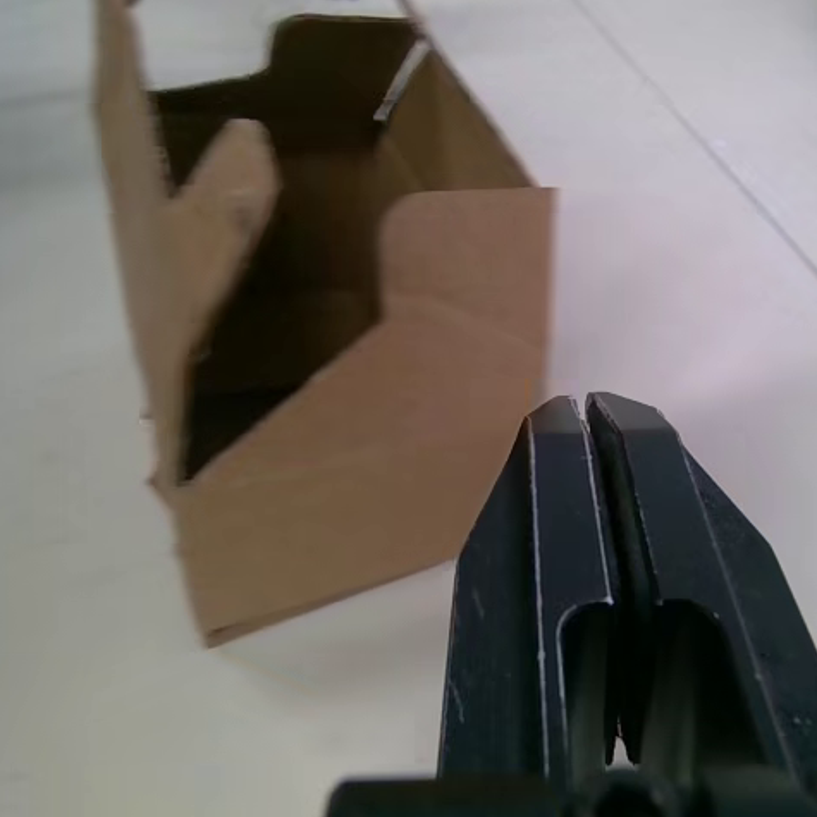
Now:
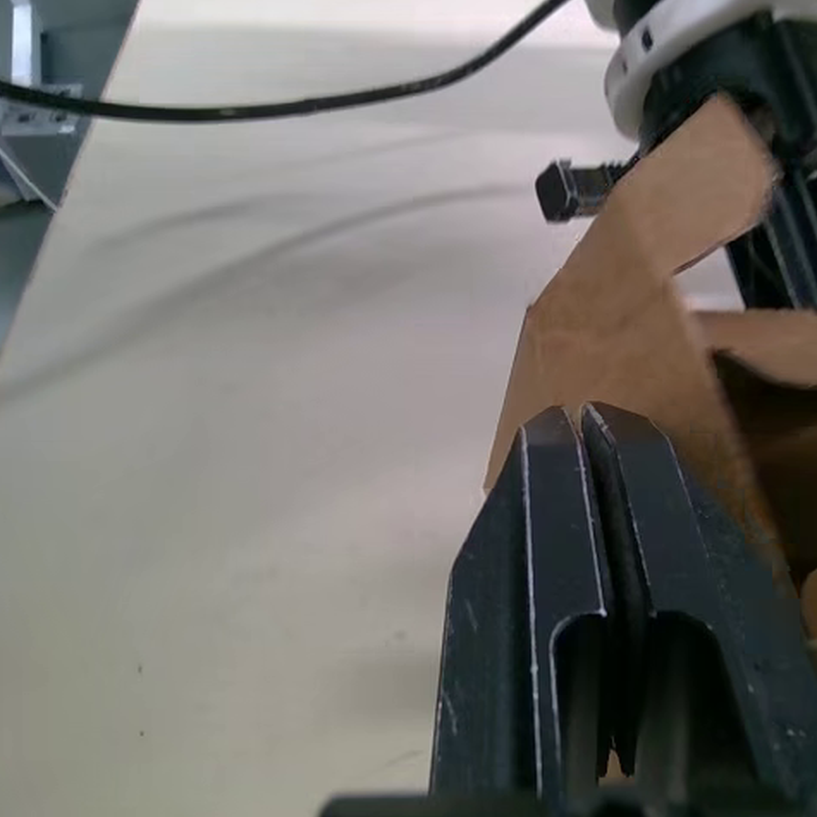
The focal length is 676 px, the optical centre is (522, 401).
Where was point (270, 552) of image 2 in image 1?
out of view
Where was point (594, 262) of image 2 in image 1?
[107, 74]
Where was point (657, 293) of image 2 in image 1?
[123, 69]
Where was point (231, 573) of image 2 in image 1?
out of view
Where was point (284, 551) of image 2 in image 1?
out of view
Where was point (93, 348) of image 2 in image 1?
out of view
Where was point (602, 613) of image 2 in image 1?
on the gripper
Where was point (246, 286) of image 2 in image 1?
out of view
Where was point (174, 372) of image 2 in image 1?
out of view
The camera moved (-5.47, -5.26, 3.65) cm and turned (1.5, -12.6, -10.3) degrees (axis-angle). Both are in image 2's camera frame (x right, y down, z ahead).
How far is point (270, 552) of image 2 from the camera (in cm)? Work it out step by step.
In image 1: out of view, so can't triangulate
Estimated depth ≈ 16.2 cm
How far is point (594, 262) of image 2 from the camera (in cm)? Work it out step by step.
In image 1: (107, 74)
Lens distortion: small
Without the rotation = (107, 74) rotated by (-1.5, 12.6, 10.3) degrees = (347, 75)
Parallax in x = 347 - 594 = -247 px
Pixels from centre = 347 - 522 = -175 px
Depth = (focal length · move right - pixels from centre · move ahead) / parallax = (676 · (-5.47) - (-175) · 3.65) / (-247) = (-3697.72 - (-638.75)) / (-247) = -3058.97 / (-247) = 12.4 cm
